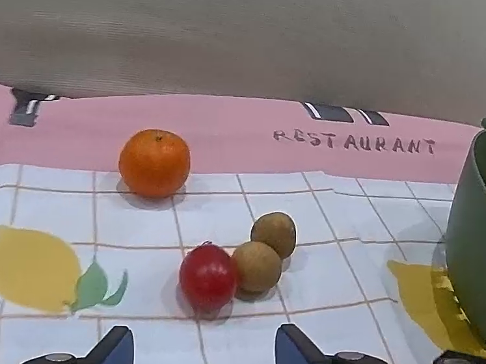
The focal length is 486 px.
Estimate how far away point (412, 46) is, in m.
0.44
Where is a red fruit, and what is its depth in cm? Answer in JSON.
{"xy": [208, 276], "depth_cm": 23.3}
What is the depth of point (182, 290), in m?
0.24
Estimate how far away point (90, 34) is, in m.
0.39
